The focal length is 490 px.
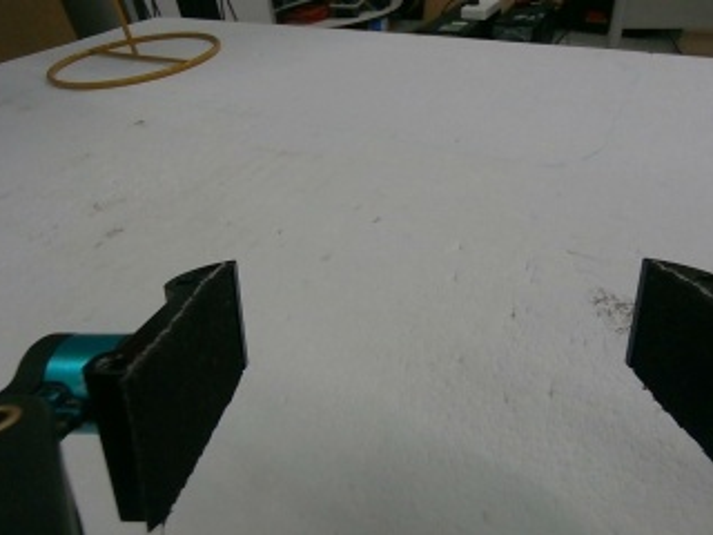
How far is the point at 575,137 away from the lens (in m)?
0.26

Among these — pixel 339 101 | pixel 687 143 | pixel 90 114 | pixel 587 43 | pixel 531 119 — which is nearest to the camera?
pixel 687 143

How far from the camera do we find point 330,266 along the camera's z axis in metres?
0.20

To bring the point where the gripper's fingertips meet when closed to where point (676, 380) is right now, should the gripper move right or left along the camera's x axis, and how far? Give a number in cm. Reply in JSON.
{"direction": "right", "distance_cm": 4.4}

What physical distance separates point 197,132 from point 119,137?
55mm

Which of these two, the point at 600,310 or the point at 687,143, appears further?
the point at 687,143

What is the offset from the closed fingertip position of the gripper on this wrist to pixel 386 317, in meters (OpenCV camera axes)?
(-0.005, 0.011, 0.061)

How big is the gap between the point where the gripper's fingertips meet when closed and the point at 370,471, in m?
0.05

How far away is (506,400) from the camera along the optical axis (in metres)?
0.14

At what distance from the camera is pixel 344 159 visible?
271 millimetres

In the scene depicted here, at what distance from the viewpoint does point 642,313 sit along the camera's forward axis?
0.313ft

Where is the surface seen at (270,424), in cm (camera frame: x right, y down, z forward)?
(-2.5, 4.7, 14.5)

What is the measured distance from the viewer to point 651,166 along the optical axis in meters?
0.23

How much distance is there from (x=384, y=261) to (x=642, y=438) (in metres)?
0.11

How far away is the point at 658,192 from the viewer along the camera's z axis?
21.1 centimetres

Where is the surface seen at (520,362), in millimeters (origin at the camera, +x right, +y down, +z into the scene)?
(52, 30, 150)

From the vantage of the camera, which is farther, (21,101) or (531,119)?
(21,101)

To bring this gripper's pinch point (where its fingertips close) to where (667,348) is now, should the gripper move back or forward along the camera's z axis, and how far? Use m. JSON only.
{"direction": "back", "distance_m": 0.024}

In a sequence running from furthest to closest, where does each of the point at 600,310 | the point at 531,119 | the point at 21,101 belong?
1. the point at 21,101
2. the point at 531,119
3. the point at 600,310

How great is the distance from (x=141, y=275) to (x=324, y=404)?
0.11 meters

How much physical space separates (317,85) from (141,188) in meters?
0.16

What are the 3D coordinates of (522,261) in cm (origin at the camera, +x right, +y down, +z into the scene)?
(6.5, -0.2, 18.6)

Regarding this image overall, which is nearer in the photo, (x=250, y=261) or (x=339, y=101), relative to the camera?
(x=250, y=261)

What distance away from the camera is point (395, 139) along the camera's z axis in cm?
28.2

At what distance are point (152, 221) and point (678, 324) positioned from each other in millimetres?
226

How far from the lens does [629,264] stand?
17.8cm

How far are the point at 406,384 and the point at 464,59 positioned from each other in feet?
1.04
